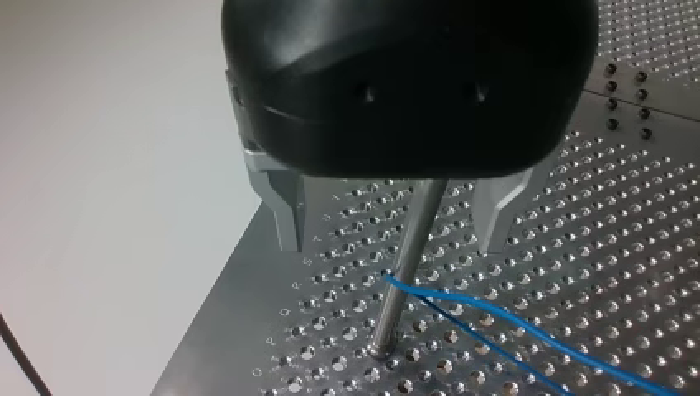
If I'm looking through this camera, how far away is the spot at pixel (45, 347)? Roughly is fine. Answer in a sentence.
From the viewpoint of this photo, the spot at pixel (45, 347) is 29 cm away.
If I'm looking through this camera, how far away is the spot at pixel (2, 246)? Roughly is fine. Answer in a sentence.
From the viewpoint of this photo, the spot at pixel (2, 246) is 33 cm away.
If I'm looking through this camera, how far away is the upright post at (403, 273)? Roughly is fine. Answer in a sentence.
From the viewpoint of this photo, the upright post at (403, 273) is 23 cm away.
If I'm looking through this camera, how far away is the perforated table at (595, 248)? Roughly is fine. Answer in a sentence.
From the viewpoint of this photo, the perforated table at (595, 248) is 37 cm away.
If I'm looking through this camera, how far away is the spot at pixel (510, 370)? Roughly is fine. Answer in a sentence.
From the viewpoint of this photo, the spot at pixel (510, 370) is 30 cm away.
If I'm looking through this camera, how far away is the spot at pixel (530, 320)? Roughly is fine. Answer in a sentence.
From the viewpoint of this photo, the spot at pixel (530, 320) is 33 cm away.
